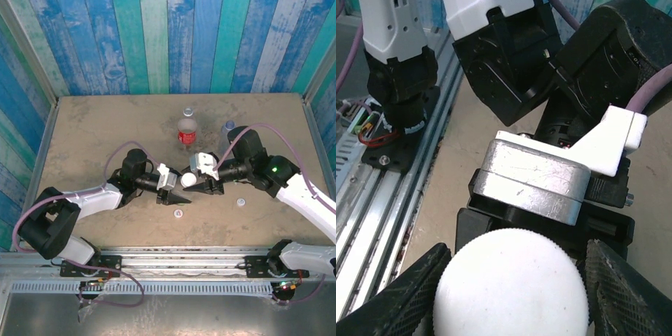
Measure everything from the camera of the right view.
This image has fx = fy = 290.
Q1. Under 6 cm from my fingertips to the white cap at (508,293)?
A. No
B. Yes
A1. B

